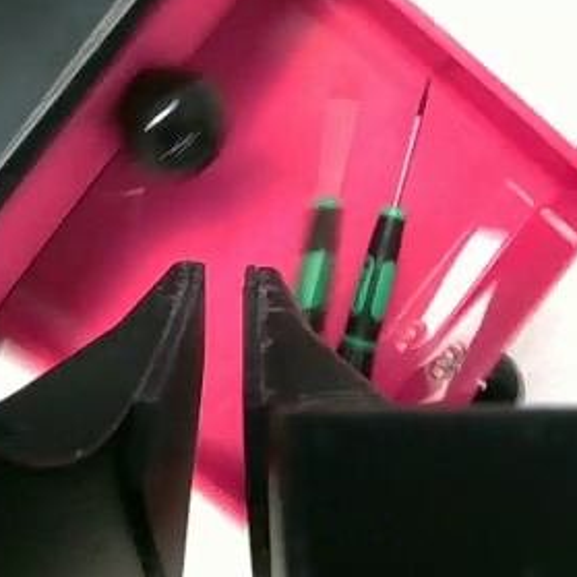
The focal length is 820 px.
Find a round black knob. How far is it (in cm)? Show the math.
Pixel: (170, 110)
Endpoints: (120, 120), (222, 120)
Apparent size = 222 - 120 = 102 px
True size ≈ 2.5 cm
Depth = focal length * true size / apparent size = 820 * 2.5 / 102 = 20.1 cm
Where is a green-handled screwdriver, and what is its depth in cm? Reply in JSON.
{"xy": [373, 296], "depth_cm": 28.8}
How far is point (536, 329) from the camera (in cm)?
34.8
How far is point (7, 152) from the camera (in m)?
0.177
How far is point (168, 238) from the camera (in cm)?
28.7
